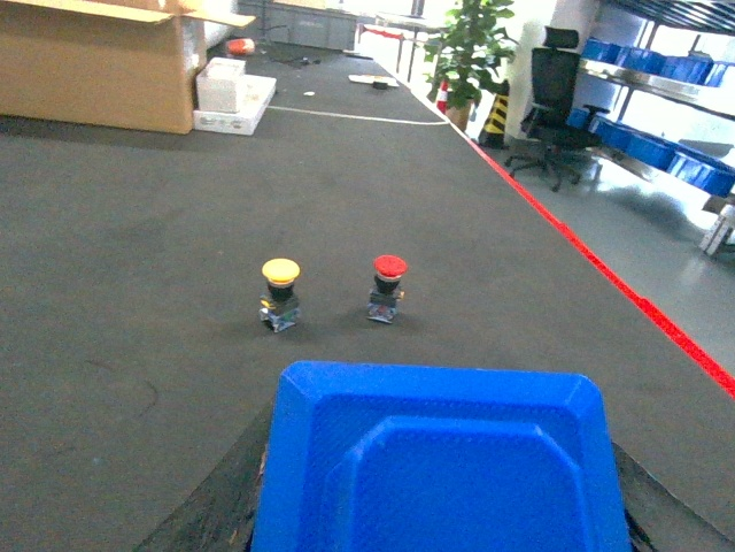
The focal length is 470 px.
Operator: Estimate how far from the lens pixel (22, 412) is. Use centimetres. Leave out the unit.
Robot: 40
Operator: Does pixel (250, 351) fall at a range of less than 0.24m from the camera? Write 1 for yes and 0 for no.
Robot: 0
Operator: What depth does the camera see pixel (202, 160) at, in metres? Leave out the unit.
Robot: 0.97
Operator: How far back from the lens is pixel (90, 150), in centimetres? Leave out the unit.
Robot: 93
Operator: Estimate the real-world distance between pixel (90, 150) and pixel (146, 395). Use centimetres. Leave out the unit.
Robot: 72
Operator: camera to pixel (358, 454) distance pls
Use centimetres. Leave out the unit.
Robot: 6
